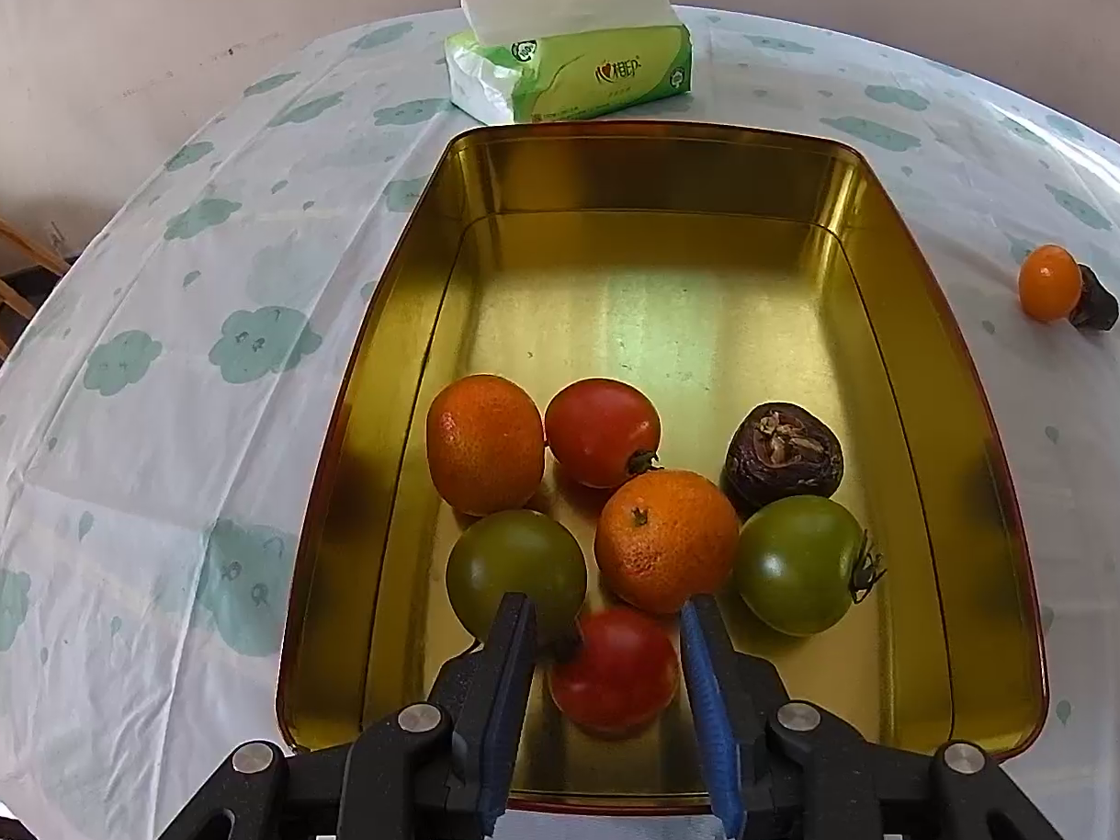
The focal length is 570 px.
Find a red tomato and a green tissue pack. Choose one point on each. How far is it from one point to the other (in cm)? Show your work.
Red tomato: at (602, 431), depth ≈ 15.7 cm
Green tissue pack: at (570, 62), depth ≈ 25.6 cm
Difference in the image plane ≈ 21.6 cm
Depth difference = 25.6 - 15.7 = 9.9 cm
Total distance = sqrt(difference in the image plane^2 + depth difference^2) = sqrt(21.6^2 + 9.9^2) = 23.8 cm
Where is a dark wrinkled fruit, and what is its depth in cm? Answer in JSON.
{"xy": [783, 456], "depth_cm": 15.7}
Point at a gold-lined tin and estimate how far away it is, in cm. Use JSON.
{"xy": [933, 356], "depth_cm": 16.0}
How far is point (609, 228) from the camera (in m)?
0.24
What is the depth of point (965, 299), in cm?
22.3
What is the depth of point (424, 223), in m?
0.18
